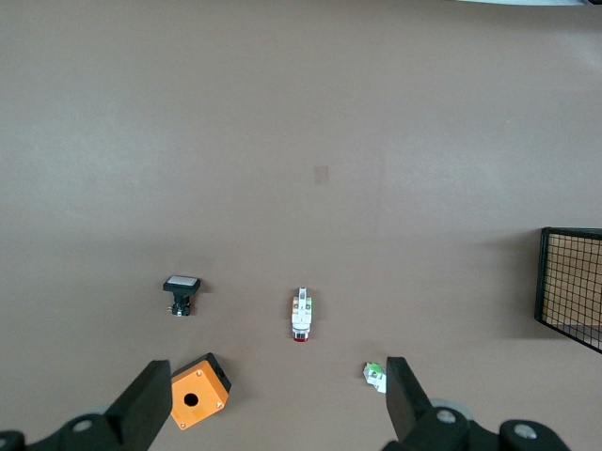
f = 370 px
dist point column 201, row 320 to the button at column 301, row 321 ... 16.9 cm
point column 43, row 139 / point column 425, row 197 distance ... 61.6 cm
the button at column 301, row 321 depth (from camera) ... 56.8 cm
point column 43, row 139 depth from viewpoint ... 57.2 cm
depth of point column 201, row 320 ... 60.2 cm
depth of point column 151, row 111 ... 57.0 cm
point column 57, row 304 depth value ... 59.7 cm
